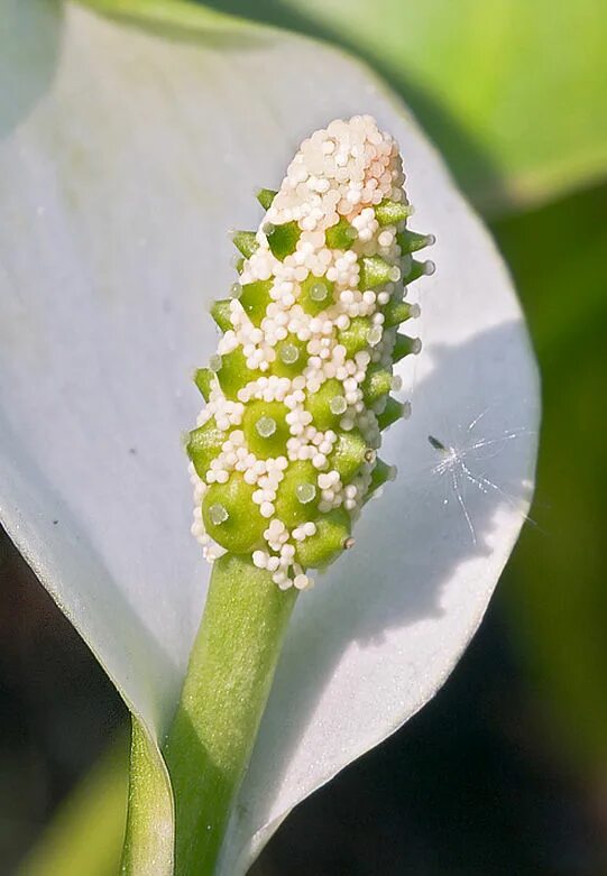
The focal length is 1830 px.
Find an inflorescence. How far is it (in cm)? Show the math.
Pixel: (309, 358)
Endpoints: (261, 566), (362, 116)
Apparent size = √((362 − 261)² + (566 − 116)²) = 461 px
Physical size ≈ 2.1 cm
Distance from the camera = focal length × physical size / apparent size = 1830 × 2.1 / 461 = 8.3 cm
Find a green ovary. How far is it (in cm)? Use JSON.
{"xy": [232, 515], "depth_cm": 8.6}
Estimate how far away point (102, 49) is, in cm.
10.6
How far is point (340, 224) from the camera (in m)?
0.084
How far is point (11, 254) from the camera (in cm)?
9.9
